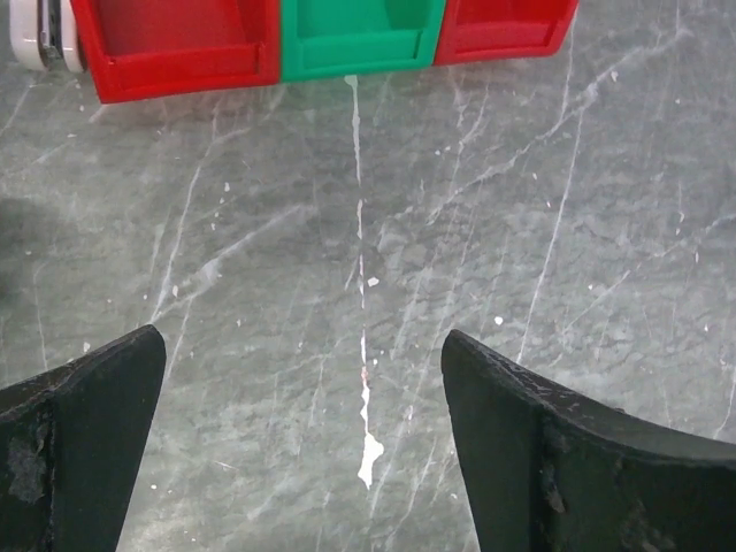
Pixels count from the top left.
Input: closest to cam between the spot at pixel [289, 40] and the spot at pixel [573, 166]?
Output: The spot at pixel [289, 40].
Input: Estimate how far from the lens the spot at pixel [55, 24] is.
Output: 30.0 centimeters.
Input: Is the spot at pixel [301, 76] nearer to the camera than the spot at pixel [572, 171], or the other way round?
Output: The spot at pixel [301, 76].
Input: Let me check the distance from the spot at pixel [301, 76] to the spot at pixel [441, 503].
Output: 33.3 centimeters.
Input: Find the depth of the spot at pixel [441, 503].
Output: 38.2 centimeters.
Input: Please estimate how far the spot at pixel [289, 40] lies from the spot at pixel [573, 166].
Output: 27.7 centimeters.
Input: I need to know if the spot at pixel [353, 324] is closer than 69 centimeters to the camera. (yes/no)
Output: Yes.
